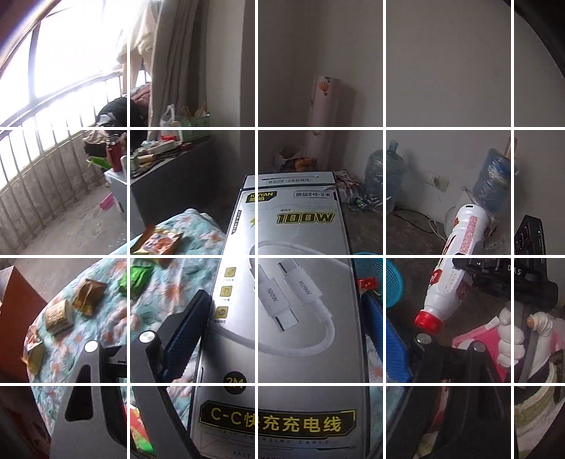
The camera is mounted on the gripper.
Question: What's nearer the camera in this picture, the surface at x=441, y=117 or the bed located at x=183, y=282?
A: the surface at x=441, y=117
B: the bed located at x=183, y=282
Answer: B

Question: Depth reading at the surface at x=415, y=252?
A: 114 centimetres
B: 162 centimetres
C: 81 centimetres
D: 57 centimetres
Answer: A

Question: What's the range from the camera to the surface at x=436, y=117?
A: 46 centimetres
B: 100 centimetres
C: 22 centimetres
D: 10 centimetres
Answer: B

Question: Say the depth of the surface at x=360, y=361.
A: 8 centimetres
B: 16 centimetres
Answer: A

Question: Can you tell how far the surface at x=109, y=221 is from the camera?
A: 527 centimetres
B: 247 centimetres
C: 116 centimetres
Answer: C

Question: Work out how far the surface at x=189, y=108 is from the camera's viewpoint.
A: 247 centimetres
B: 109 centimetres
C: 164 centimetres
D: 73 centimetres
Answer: B

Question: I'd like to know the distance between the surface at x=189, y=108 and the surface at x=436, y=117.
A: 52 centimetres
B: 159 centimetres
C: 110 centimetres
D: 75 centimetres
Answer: B

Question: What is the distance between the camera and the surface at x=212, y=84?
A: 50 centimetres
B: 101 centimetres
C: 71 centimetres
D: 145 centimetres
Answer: B

